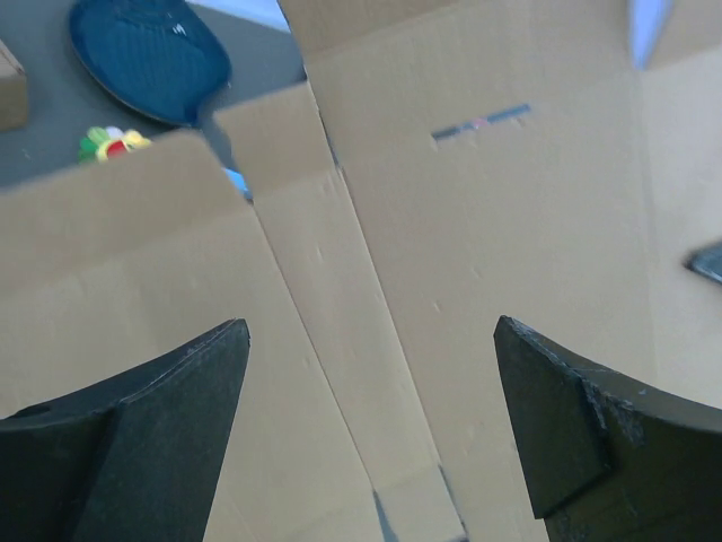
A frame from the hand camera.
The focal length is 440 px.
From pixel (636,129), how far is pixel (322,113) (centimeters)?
About 18.9 cm.
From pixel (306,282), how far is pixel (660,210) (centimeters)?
About 23.5 cm.
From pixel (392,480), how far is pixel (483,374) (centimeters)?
About 11.7 cm.
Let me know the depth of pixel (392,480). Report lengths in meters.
About 0.357 m.
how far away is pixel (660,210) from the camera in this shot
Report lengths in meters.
About 0.281 m.
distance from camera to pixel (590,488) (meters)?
About 0.085 m.
